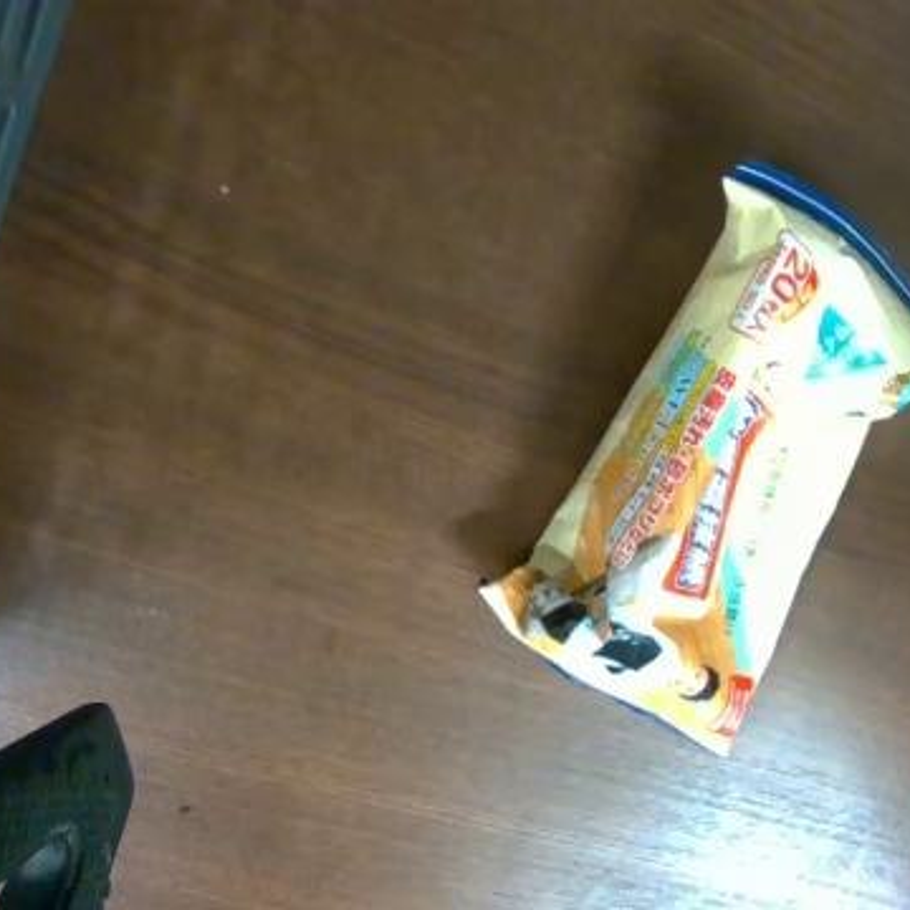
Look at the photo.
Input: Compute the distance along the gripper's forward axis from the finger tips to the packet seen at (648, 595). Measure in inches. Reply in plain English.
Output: Projected onto the approach axis, the distance from the fingertips to the packet seen at (648, 595) comes to 6.8 in.
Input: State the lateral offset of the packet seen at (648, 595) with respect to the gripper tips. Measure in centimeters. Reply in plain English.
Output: The lateral move that lines the hand up with the packet seen at (648, 595) is 4.0 cm to the right.
